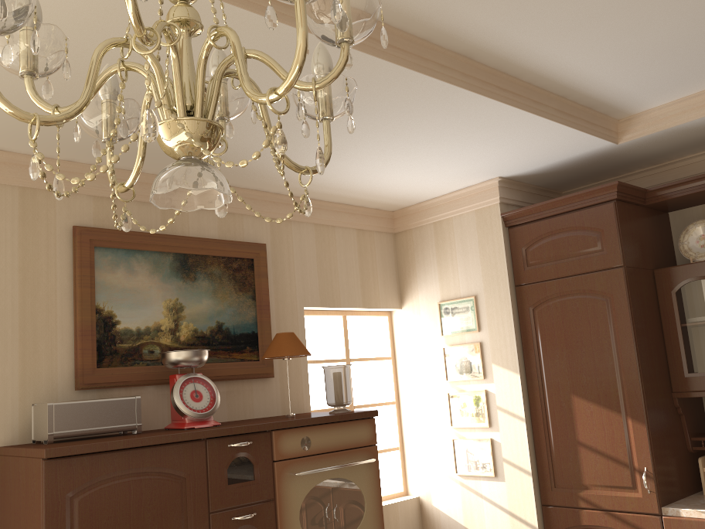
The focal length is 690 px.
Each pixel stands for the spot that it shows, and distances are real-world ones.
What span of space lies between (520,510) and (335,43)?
3.17 metres

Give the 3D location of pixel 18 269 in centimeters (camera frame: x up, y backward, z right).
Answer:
(-2, -271, -133)

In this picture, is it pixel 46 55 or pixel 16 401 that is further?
pixel 16 401

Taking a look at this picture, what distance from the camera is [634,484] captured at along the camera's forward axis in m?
3.12

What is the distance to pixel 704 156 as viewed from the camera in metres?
3.53

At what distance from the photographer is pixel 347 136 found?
2884 millimetres

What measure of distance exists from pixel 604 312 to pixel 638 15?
146 centimetres

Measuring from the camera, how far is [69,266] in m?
2.86

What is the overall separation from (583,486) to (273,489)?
5.04ft

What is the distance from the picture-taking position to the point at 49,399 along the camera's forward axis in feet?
8.87

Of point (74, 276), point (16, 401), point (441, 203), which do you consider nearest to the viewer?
point (16, 401)

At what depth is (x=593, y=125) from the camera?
3.13 meters

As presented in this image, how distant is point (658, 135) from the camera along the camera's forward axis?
3.21 m

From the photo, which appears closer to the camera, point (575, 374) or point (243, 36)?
point (243, 36)

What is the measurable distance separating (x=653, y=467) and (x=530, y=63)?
6.07 feet

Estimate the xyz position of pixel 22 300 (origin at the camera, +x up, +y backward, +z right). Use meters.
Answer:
(-0.14, -2.70, -1.31)

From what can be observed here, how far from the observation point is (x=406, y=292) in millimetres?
4159

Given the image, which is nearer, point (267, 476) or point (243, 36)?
point (243, 36)

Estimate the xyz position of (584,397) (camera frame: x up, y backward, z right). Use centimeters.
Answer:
(-64, -332, 112)

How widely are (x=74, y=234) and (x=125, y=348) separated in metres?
0.53

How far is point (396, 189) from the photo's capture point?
3.73 meters

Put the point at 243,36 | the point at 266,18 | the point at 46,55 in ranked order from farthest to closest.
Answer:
the point at 243,36 > the point at 46,55 > the point at 266,18

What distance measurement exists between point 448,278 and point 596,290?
0.88m
